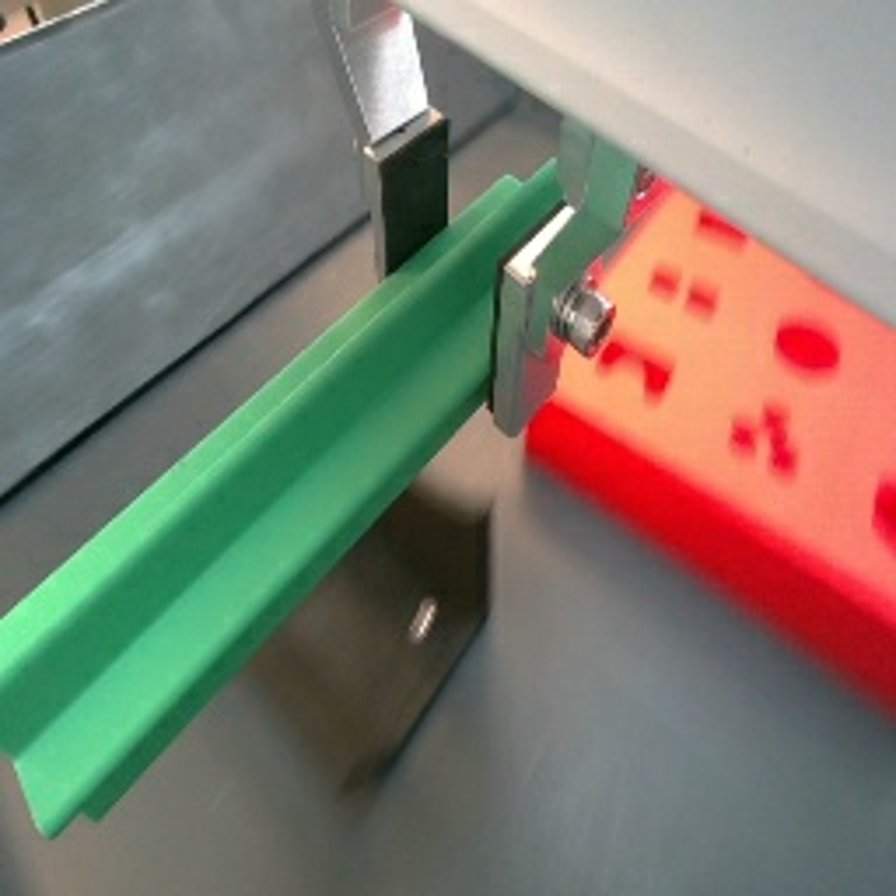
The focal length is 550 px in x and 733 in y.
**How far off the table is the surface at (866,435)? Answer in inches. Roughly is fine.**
It's 2 inches up.

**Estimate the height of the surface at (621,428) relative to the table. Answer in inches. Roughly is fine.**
Its height is 2 inches.

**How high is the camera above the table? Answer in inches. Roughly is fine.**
The camera is at 11 inches.

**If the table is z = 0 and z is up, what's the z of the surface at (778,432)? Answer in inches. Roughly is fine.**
Its height is 2 inches.

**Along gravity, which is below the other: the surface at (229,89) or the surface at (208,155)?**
The surface at (208,155) is lower.

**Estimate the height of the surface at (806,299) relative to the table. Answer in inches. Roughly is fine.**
It's 2 inches up.

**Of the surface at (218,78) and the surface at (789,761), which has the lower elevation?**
The surface at (789,761) is lower.

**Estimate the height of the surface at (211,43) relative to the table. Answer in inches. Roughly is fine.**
It's 4 inches up.

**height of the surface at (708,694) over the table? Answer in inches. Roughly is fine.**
Its height is 0 inches.

